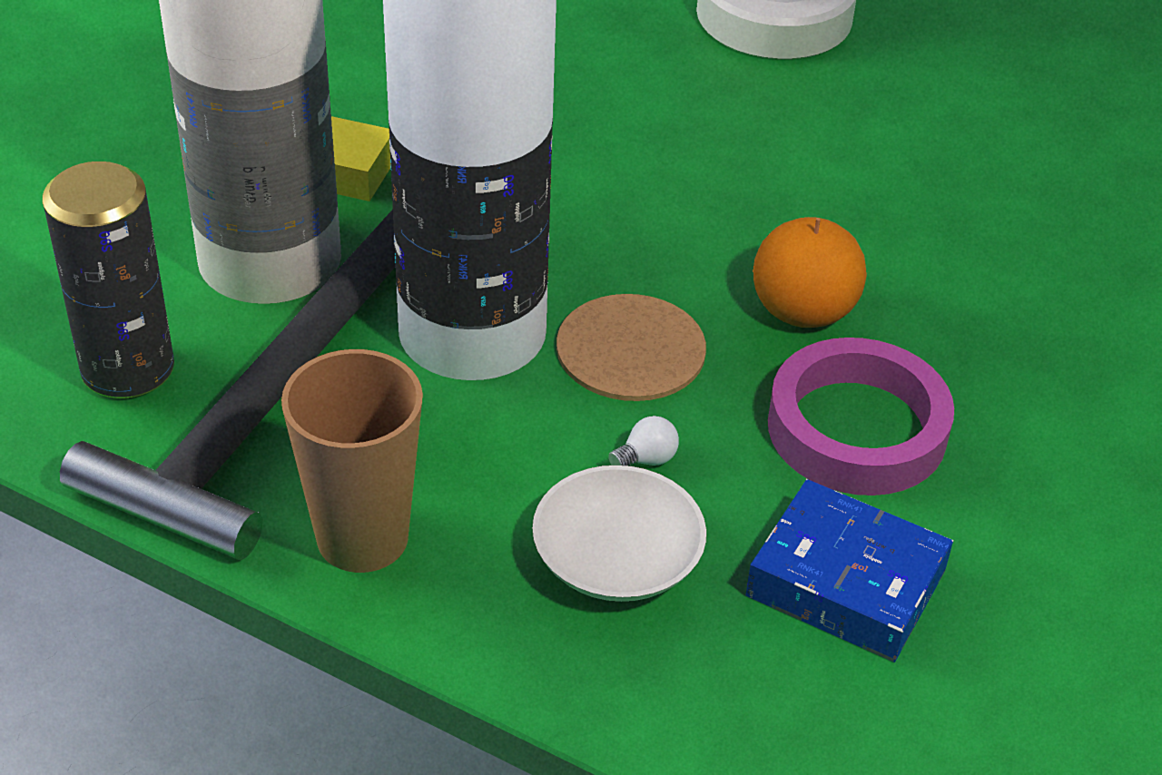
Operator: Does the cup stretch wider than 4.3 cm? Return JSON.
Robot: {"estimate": true}
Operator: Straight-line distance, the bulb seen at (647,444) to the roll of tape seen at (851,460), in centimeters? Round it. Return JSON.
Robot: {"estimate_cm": 11}
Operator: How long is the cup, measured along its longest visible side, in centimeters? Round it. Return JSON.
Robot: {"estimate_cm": 12}
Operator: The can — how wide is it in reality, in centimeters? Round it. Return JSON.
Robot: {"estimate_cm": 5}
